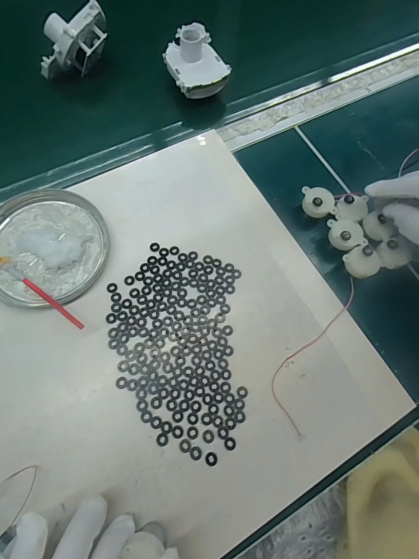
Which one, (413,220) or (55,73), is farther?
(55,73)

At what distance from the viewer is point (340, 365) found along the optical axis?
0.928ft

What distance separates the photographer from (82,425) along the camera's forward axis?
0.26m

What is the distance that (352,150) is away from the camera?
14.74 inches

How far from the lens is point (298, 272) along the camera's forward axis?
0.31 meters

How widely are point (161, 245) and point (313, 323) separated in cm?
18.0

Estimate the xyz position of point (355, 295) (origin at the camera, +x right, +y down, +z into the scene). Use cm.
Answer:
(15.5, 1.7, 30.6)

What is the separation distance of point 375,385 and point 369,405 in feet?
0.07

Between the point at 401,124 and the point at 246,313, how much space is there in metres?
0.35

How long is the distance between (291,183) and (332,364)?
0.22 m

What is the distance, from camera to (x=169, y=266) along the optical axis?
1.014ft

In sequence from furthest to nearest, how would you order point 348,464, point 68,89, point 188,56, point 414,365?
1. point 68,89
2. point 188,56
3. point 414,365
4. point 348,464

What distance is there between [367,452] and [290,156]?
1.095 ft

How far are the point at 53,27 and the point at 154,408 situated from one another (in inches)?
17.86

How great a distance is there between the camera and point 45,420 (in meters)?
0.26

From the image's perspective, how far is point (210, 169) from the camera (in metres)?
0.35

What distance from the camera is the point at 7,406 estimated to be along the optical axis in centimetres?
26.0

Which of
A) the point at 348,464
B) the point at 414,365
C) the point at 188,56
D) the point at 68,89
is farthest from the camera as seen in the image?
the point at 68,89

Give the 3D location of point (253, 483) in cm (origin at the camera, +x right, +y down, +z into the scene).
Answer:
(3.7, 17.3, 24.6)

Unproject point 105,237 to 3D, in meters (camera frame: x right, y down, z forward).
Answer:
(-0.114, -0.046, 0.316)

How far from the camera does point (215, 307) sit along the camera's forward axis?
0.30 meters

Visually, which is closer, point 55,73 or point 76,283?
point 76,283

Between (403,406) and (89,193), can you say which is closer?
(403,406)
